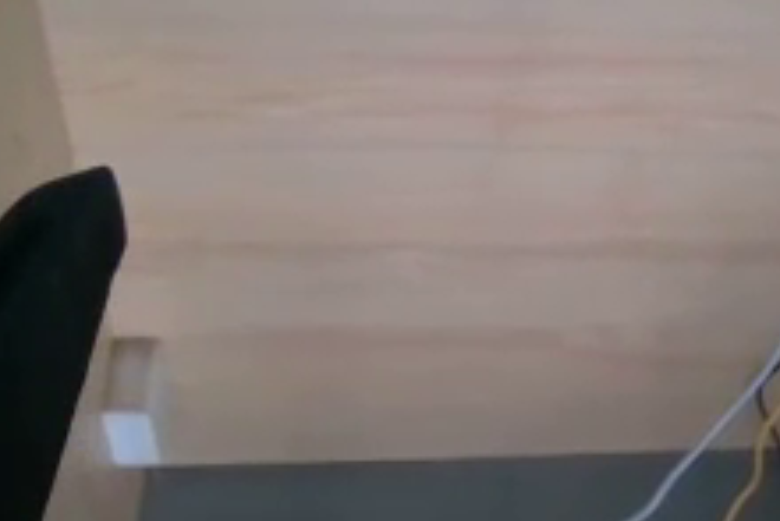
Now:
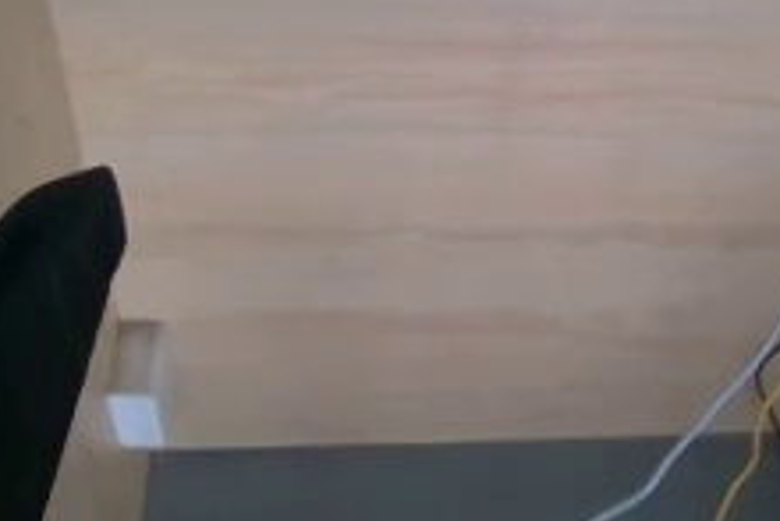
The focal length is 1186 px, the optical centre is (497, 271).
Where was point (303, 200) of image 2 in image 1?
[300, 217]
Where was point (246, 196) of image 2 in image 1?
[242, 214]
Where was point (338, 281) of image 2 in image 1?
[335, 299]
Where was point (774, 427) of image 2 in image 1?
[776, 444]
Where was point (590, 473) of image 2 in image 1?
[589, 490]
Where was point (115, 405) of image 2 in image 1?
[109, 423]
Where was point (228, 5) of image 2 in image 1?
[224, 22]
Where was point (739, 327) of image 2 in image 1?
[740, 345]
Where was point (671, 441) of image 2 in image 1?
[673, 459]
